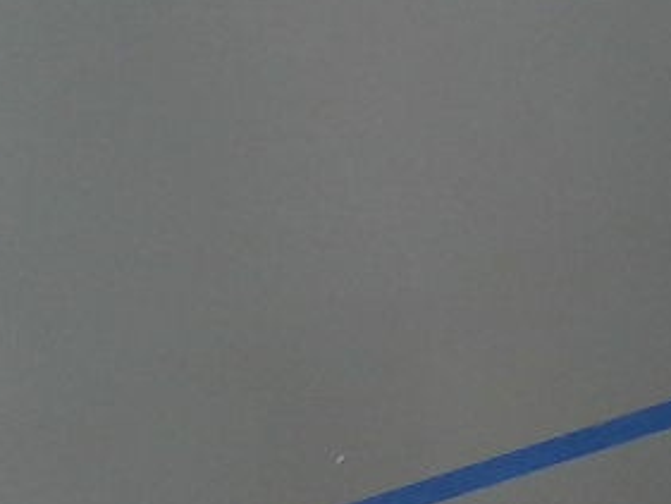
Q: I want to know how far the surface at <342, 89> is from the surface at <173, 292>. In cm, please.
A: 10.3 cm
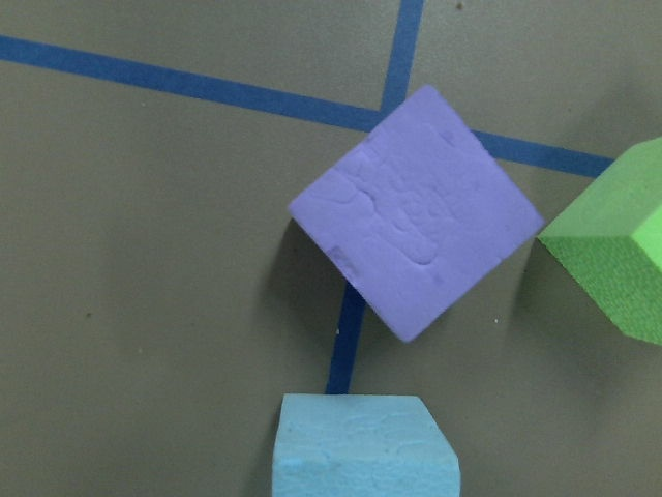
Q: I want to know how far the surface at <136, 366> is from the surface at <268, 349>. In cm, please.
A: 5.7 cm
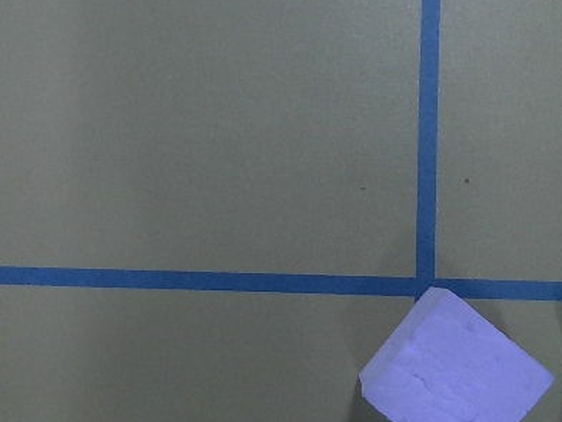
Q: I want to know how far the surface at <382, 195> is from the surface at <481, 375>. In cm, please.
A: 11.1 cm
